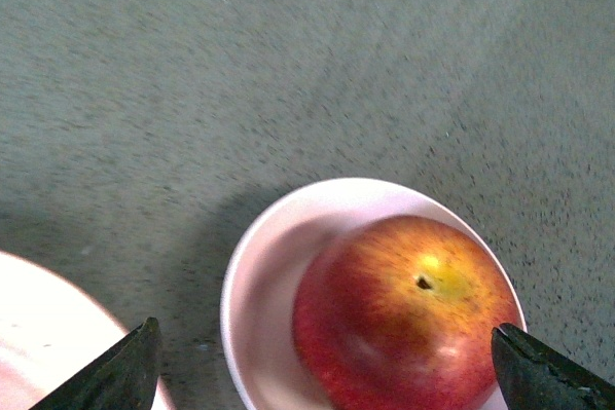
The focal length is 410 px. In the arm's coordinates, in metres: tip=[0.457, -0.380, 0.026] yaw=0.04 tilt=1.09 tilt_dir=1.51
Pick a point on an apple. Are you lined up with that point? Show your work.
Apple: pixel (399, 326)
Where the gripper would land, going straight down: (267, 400)
Offset right in the picture: about 0.028 m
Offset up in the picture: about 0.011 m
Picture right, in the arm's axes = (cos(yaw), sin(yaw)) = (cos(0.04), sin(0.04)) = (0.999, 0.040)
Picture up, in the arm's axes = (-sin(yaw), cos(yaw)) = (-0.040, 0.999)
Move = offset right * picture right + offset up * picture up = 0.028 * (0.999, 0.040) + 0.011 * (-0.040, 0.999) = (0.028, 0.012) m
Target = tip + move = (0.457, -0.380) + (0.028, 0.012) = (0.485, -0.368) m
Length of the move = sqrt(0.028^2 + 0.012^2) = 0.030 m
Lined up (within 0.02 m)? 0.030 >= 0.02, so no
